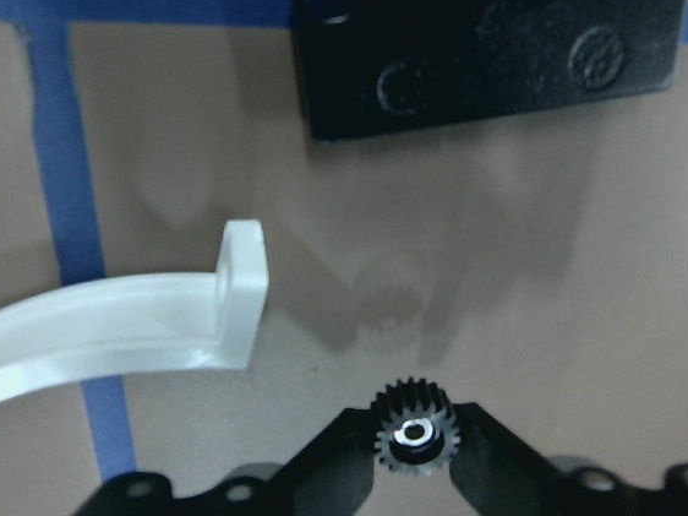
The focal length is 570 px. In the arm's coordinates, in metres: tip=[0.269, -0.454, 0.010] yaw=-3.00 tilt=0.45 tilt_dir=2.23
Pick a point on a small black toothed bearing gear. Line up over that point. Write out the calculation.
Small black toothed bearing gear: pixel (416, 438)
Going straight down, the gripper lands at: (391, 385)
Error right in the image ≈ -0.002 m
Error up in the image ≈ 0.011 m (measured parallel to the ground, though from here the point appears below the landing spot)
Image right, in the arm's axes = (cos(yaw), sin(yaw)) = (cos(-3.00), sin(-3.00)) = (-0.990, -0.141)
Image up, in the arm's axes = (-sin(yaw), cos(yaw)) = (0.141, -0.990)
Move = error right × image right + error up × image up = -0.002 × (-0.990, -0.141) + 0.011 × (0.141, -0.990) = (0.004, -0.011) m
Target = tip + move = (0.269, -0.454) + (0.004, -0.011) = (0.273, -0.465) m
Length of the move = √(0.004² + (-0.011)²) = 0.012 m
Lined up before the move (within 0.02 m)? 0.012 < 0.02, so yes
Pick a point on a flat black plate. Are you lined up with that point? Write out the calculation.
Flat black plate: pixel (490, 31)
Going straight down, the gripper lands at: (391, 385)
Error right in the image ≈ 0.017 m
Error up in the image ≈ 0.106 m
Image right, in the arm's axes = (cos(yaw), sin(yaw)) = (cos(-3.00), sin(-3.00)) = (-0.990, -0.141)
Image up, in the arm's axes = (-sin(yaw), cos(yaw)) = (0.141, -0.990)
Move = error right × image right + error up × image up = 0.017 × (-0.990, -0.141) + 0.106 × (0.141, -0.990) = (-0.002, -0.107) m
Target = tip + move = (0.269, -0.454) + (-0.002, -0.107) = (0.267, -0.561) m
Length of the move = √((-0.002)² + (-0.107)²) = 0.107 m
Lined up (within 0.02 m)? 0.107 ≥ 0.02, so no
